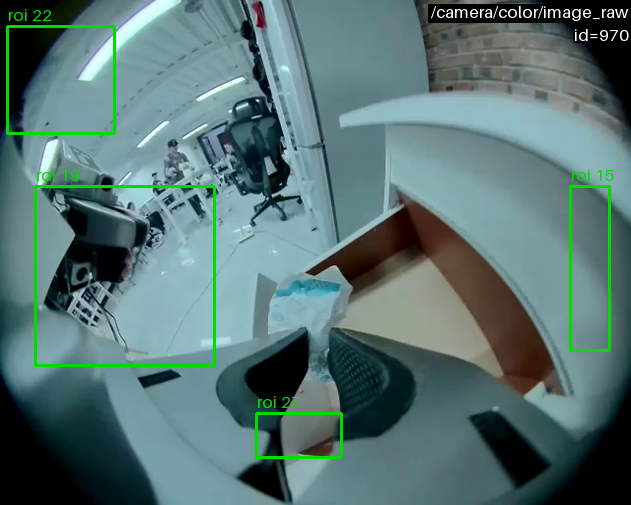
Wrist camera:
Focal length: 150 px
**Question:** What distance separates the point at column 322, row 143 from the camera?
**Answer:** About 465 mm from the camera.

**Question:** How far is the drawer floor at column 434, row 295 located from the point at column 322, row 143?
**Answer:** Just about 566 mm.

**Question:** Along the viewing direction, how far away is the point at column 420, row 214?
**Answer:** About 185 mm from the camera.

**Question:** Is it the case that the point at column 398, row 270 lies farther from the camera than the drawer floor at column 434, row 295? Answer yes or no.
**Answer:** yes

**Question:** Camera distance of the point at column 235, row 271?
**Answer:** It's 1176 mm away.

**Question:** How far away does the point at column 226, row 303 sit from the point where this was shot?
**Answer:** It's about 974 mm away.

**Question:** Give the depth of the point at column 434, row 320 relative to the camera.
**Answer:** 198 mm from the camera.

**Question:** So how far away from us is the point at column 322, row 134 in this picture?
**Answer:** Approximately 444 mm.

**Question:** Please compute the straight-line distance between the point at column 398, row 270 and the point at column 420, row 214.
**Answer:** The distance is about 132 mm.

